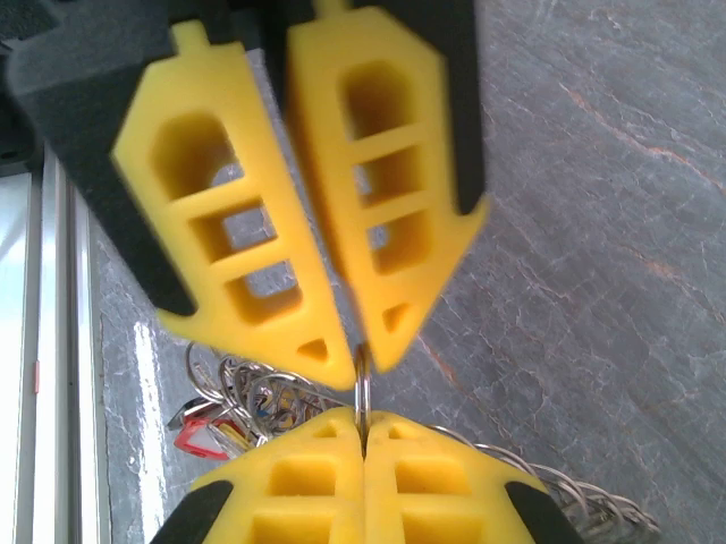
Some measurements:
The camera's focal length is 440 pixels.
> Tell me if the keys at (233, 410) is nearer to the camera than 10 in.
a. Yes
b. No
a
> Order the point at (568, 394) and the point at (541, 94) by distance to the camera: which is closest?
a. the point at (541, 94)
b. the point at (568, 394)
b
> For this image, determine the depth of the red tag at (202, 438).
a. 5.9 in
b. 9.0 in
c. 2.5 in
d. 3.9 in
b
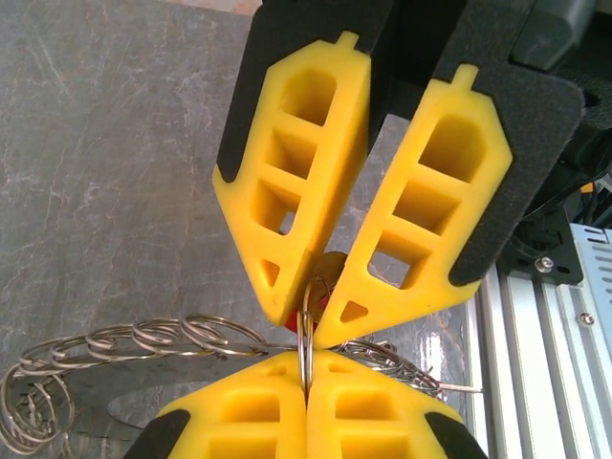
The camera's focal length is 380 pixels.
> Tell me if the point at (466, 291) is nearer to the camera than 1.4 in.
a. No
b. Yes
a
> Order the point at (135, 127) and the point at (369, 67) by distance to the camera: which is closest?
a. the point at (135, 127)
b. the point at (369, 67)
b
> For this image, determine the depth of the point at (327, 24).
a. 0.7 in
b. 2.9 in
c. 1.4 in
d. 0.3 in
b
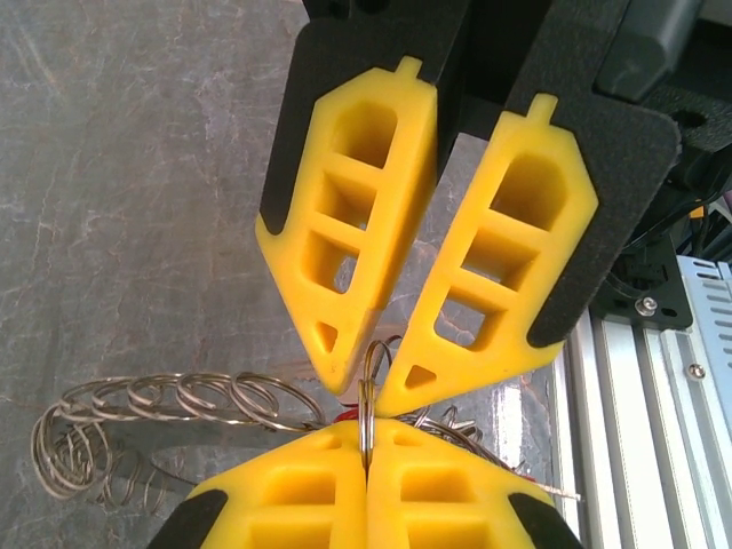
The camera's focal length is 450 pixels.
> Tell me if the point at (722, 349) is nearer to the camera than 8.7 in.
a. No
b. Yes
a
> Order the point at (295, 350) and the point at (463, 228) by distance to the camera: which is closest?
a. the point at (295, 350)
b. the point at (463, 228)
b
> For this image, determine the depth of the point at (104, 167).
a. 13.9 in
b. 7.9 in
a
